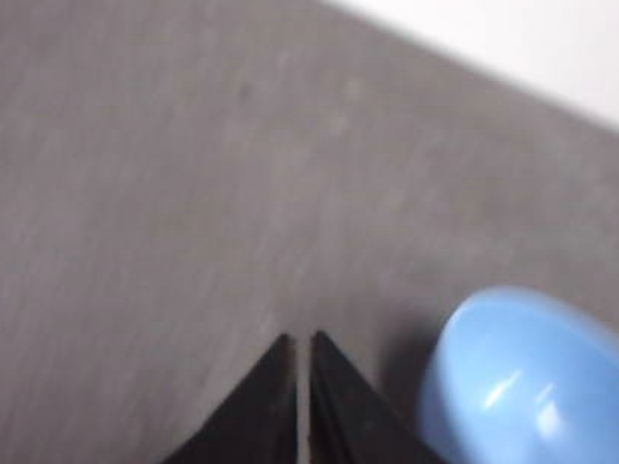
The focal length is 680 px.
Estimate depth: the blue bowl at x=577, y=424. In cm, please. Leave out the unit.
34.4
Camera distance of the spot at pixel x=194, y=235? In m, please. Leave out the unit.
0.345
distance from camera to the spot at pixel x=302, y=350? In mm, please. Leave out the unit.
322
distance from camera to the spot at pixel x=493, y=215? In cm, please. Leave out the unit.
51.3
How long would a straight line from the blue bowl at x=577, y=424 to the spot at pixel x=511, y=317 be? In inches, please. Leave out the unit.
2.5
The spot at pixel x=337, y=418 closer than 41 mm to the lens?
No.
